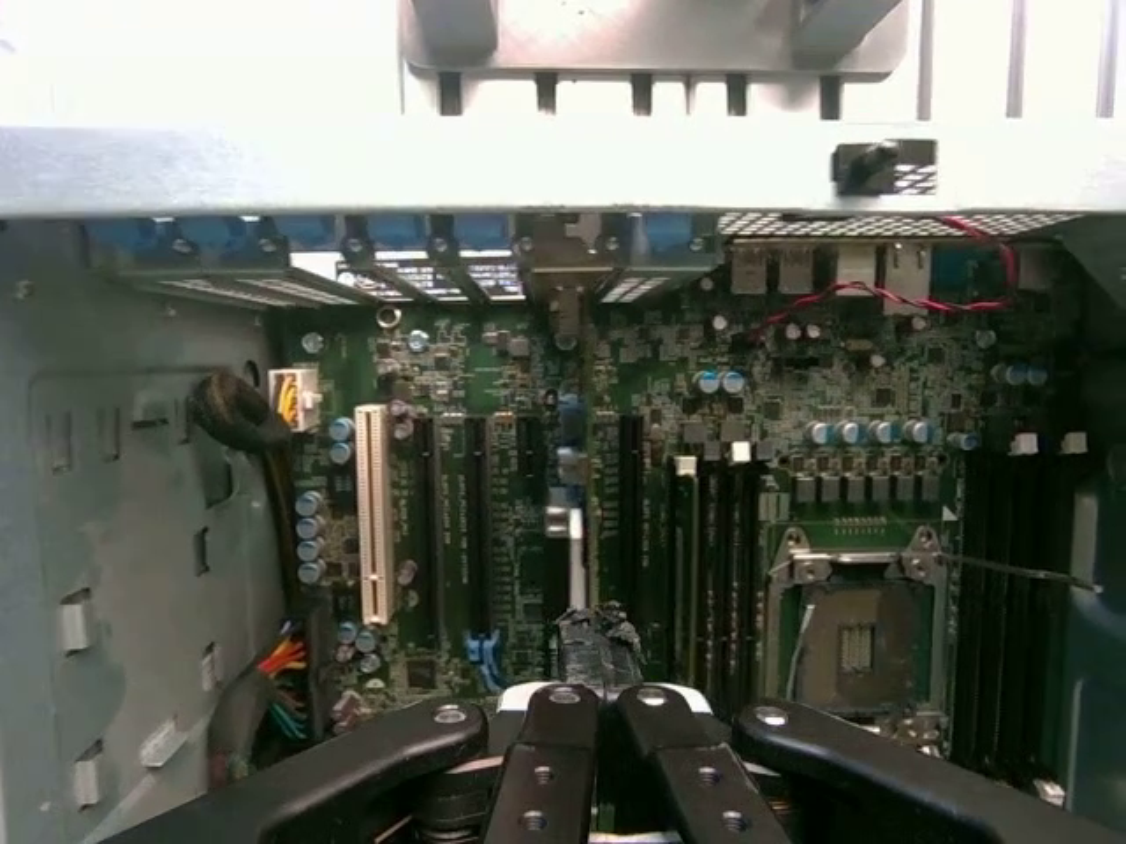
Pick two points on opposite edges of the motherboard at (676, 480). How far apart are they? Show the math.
Real span ≈ 27.4 cm
Endpoints: (297, 461), (964, 496)
Apparent span = sqrt((964 - 297)^2 + (496 - 461)^2) = 668 px
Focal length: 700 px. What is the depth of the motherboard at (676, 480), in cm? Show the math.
Distance from the camera = focal length * real span / apparent span = 700 * 27.4 / 668 = 28.7 cm
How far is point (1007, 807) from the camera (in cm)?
7.9
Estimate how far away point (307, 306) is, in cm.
26.7
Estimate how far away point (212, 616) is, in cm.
22.7
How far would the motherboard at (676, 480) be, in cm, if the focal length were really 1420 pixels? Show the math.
Distance from the camera = focal length * real span / apparent span = 1420 * 27.4 / 668 = 58.2 cm
